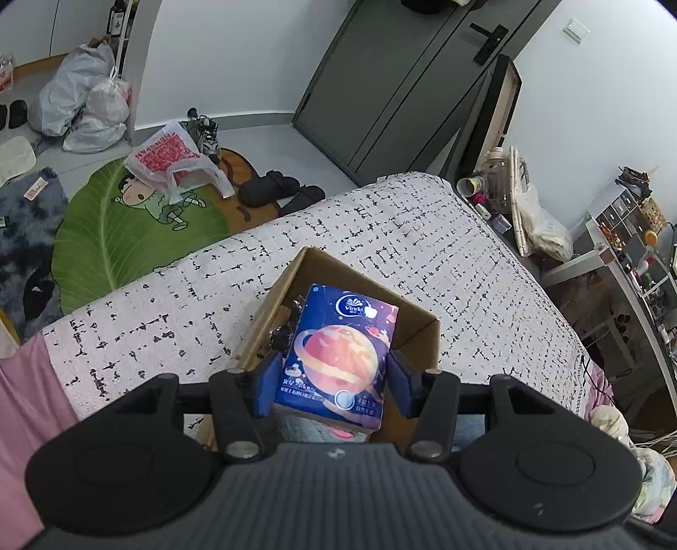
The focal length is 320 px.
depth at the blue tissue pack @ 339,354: 144 mm
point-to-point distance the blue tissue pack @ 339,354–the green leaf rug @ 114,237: 902 mm
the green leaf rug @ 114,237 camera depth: 748 mm
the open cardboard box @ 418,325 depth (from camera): 322 mm
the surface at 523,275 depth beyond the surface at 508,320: 152 mm
